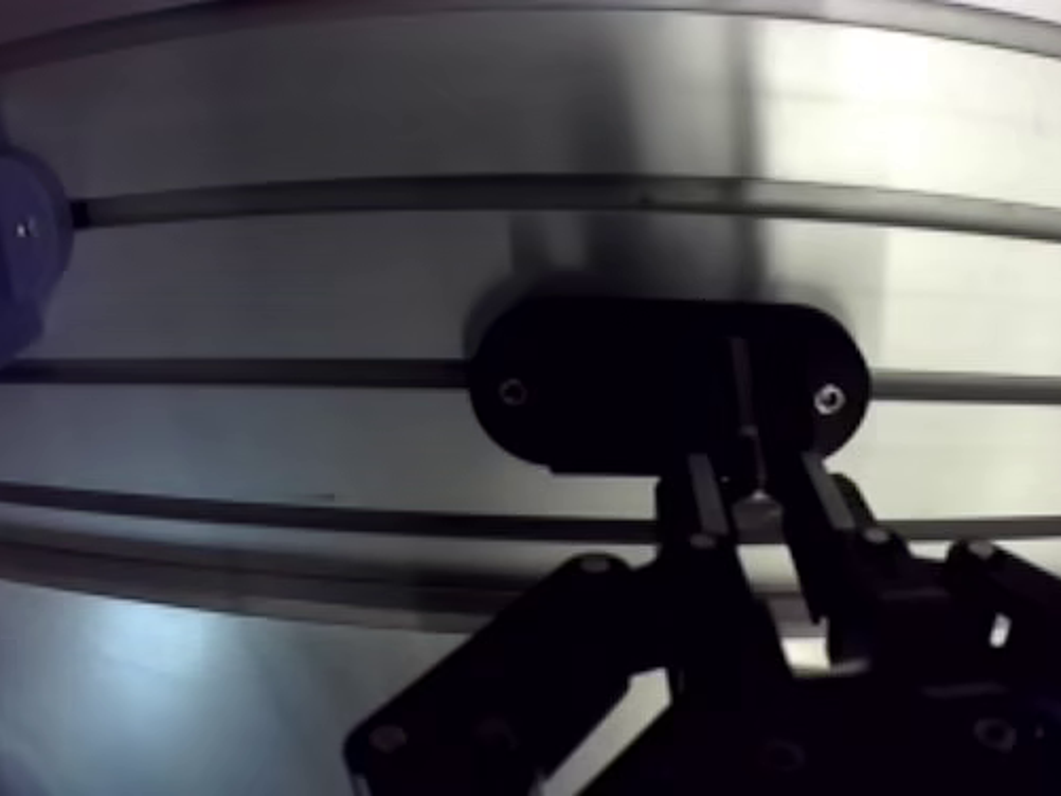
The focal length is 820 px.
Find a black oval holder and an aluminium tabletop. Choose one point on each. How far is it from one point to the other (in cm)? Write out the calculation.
Black oval holder: pixel (583, 392), depth ≈ 20.4 cm
Aluminium tabletop: pixel (1028, 255), depth ≈ 19.7 cm
Offset across the image ≈ 12.6 cm
Depth offset = 20.4 − 19.7 = 0.7 cm
Total distance = √(offset across the image² + depth offset²) = √(12.6² + 0.7²) = 12.6 cm
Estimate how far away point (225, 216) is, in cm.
19.6
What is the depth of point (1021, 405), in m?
0.218
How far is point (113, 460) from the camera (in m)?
0.231
